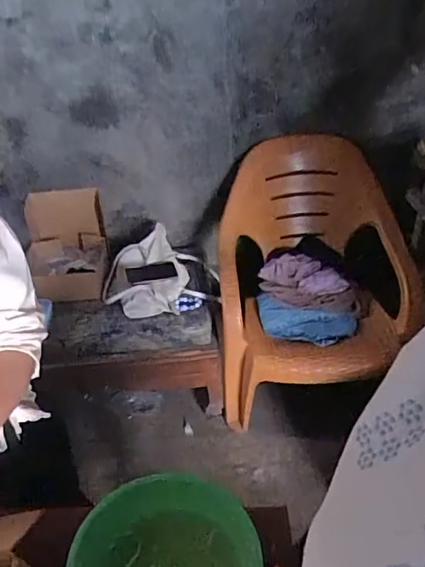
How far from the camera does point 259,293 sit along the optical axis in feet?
5.537

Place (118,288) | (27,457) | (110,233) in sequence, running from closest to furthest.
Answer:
(27,457) < (118,288) < (110,233)

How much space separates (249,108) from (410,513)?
68.41 inches

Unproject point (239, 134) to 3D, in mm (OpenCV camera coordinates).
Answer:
(91, -519, 1886)

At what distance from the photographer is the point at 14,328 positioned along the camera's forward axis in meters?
0.648

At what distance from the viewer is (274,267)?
1.709m

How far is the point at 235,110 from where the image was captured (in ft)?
5.910

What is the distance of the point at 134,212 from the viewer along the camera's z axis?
1.799m

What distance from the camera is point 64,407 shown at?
4.940 feet

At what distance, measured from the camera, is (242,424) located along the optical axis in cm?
160.5

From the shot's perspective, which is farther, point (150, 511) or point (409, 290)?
point (409, 290)

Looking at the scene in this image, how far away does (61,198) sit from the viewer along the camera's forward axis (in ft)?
5.784

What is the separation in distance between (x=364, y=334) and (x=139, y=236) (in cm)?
83.3

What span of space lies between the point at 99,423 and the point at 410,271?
3.376 feet

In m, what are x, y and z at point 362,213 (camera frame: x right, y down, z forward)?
(0.510, -0.235, 1.836)

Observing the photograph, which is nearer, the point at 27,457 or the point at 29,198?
the point at 27,457

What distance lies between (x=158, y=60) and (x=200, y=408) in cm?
108.8

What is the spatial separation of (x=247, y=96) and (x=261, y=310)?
71.1 centimetres

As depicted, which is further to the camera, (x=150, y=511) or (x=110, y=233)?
(x=110, y=233)

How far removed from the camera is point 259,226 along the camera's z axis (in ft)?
5.571

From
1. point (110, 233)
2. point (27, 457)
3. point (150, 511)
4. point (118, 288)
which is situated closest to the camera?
point (150, 511)

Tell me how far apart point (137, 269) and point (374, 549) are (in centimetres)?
140.8

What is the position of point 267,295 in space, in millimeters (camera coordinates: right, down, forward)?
(175, 42, 1677)
